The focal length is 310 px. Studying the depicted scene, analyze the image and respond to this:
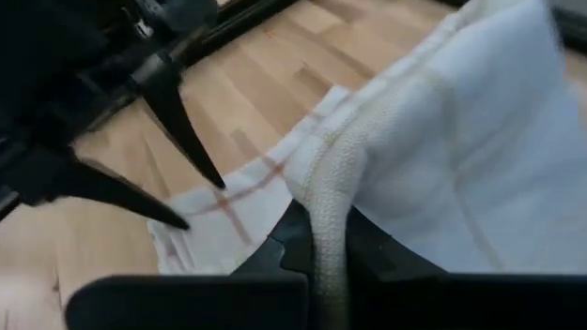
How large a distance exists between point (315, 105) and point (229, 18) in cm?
25.5

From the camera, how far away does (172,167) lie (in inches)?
13.95

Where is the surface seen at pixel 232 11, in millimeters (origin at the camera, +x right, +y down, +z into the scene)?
(-102, -255, 501)

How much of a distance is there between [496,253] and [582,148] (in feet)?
0.322

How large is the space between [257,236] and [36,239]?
0.285 metres

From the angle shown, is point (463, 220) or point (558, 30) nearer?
point (463, 220)

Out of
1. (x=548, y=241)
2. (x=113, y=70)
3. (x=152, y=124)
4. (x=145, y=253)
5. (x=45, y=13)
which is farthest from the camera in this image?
(x=152, y=124)

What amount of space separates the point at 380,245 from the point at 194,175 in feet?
0.972

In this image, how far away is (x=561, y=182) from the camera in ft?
0.666

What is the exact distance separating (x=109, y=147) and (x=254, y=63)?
23.0 centimetres

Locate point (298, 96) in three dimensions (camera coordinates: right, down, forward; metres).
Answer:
(0.005, -0.083, 0.366)

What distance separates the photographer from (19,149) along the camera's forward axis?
0.137 meters

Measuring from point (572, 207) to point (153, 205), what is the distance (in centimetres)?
26.3

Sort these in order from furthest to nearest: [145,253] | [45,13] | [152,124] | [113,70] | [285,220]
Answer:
[152,124]
[145,253]
[113,70]
[45,13]
[285,220]

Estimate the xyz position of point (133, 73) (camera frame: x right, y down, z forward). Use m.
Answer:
(-0.084, -0.048, 0.159)

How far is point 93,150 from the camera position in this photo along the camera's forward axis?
41.5 cm

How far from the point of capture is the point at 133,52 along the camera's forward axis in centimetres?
15.8

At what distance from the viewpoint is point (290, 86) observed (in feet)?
1.245

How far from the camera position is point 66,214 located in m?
0.358

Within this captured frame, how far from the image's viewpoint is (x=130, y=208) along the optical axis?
169mm

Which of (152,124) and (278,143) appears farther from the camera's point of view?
(152,124)

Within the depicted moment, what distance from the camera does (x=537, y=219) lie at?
0.197 m
